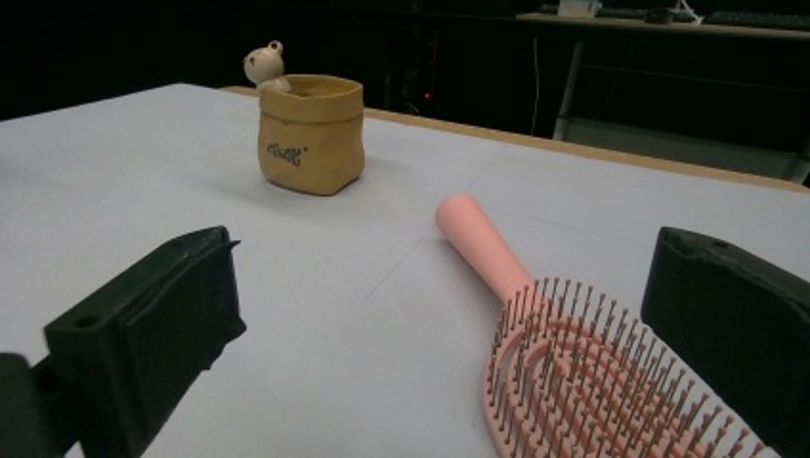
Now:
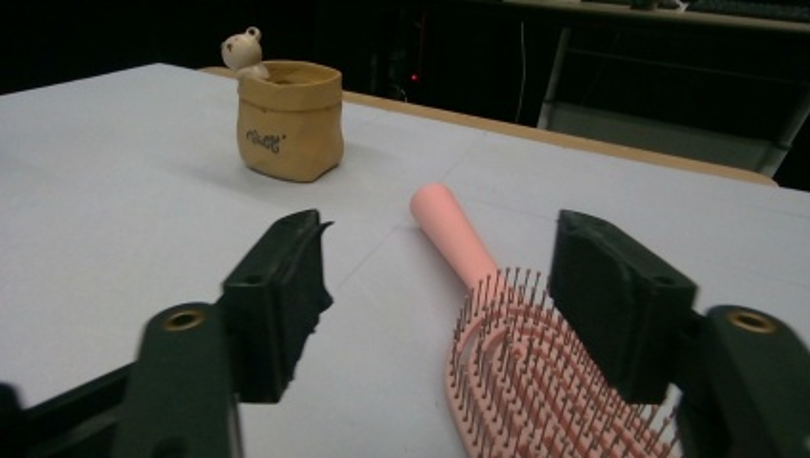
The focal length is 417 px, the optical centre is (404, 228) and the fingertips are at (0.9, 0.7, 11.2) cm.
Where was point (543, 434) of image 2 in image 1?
out of view
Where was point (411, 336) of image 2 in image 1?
[443, 352]
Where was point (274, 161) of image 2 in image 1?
[294, 174]
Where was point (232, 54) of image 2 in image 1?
[254, 67]
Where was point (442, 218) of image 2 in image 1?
[469, 229]
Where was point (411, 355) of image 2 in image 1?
[444, 372]
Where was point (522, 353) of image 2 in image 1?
[565, 371]
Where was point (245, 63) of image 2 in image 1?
[267, 77]
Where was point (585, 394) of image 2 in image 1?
[638, 415]
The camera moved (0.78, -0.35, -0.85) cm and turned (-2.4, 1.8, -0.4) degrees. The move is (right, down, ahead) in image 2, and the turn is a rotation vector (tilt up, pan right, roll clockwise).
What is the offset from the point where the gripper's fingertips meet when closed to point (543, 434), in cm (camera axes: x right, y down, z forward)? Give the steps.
Same point in image 1: out of view, so can't triangulate
Depth ≈ 14.8 cm
Right of the camera = (x − centre x) × depth / focal length = (543 − 404) × 14.8 / 417 = 4.9 cm
Down from the camera = (y − centre y) × depth / focal length = (434 − 228) × 14.8 / 417 = 7.3 cm
Offset = (right, down, depth) − fingertips = (4.9, 7.3, 14.8) − (0.9, 0.7, 11.2) = (4.0, 6.6, 3.6) cm
If I closed now, would that point be between the fingertips? no
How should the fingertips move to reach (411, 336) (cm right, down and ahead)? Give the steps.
Same point in image 1: (443, 352)
Lens distortion: small
Corrected for the turn = (443, 352) rotated by (2.4, -1.8, 0.4) degrees = (429, 333)
Shift in x = 429 − 411 = 18 px
Pixels from centre = 429 − 404 = 25 px
Depth = (focal length × move right − pixels from centre × move ahead) / shift = (417 × 0.78 − 25 × (-0.85)) / 18 = (325.26 − (-21.25)) / 18 = 346.51 / 18 = 19.3 cm
Right of the camera = (x − centre x) × depth / focal length = (411 − 404) × 19.3 / 417 = 0.3 cm
Down from the camera = (y − centre y) × depth / focal length = (336 − 228) × 19.3 / 417 = 5.0 cm
Offset = (right, down, depth) − fingertips = (0.3, 5.0, 19.3) − (0.9, 0.7, 11.2) = (-0.6, 4.3, 8.1) cm
If I closed now, would that point be between the fingertips? no
